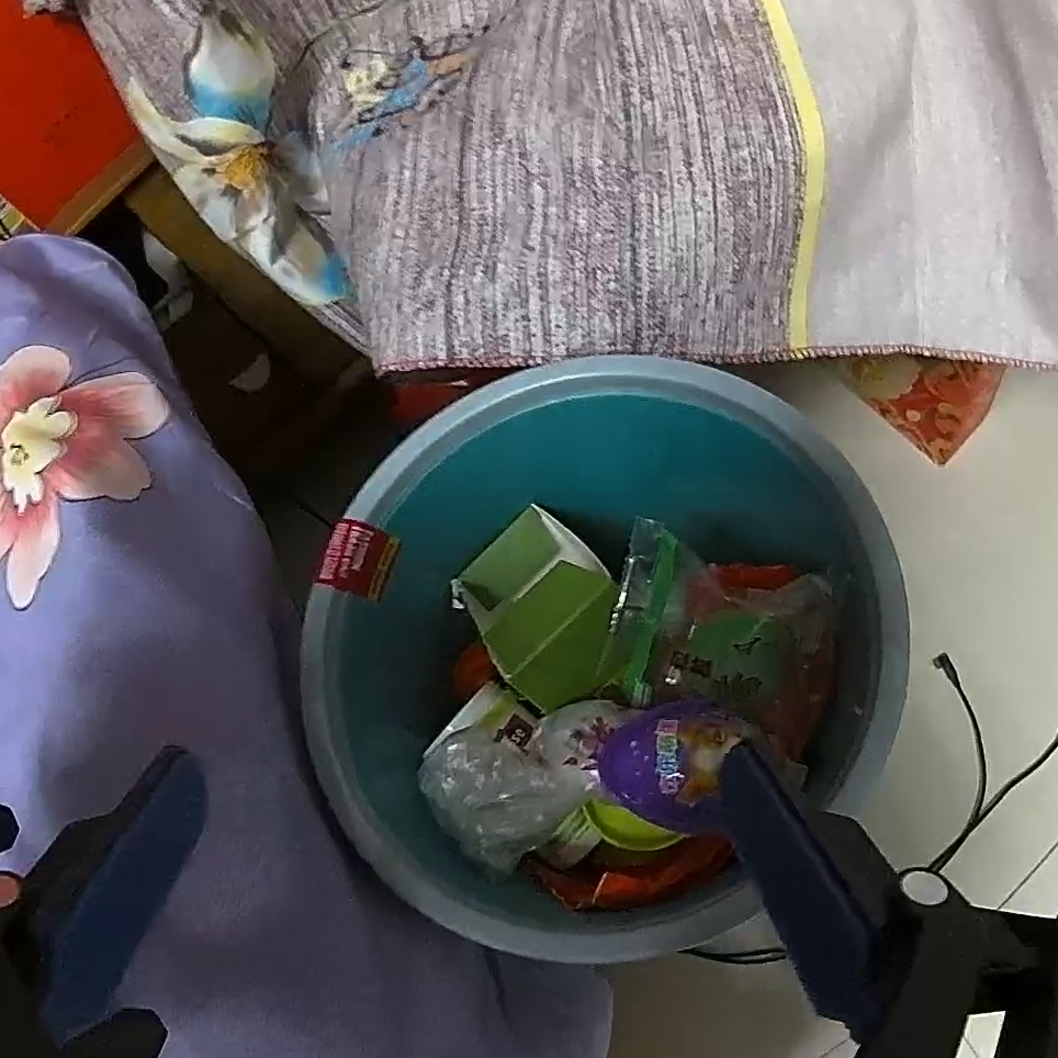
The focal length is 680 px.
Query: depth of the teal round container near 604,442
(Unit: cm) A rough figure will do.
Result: 30
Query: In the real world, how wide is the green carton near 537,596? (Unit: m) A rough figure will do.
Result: 0.06
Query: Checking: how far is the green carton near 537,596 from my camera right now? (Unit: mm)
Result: 283
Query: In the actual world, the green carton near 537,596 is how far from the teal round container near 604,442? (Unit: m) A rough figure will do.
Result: 0.08
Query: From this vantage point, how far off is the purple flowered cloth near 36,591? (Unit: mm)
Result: 261
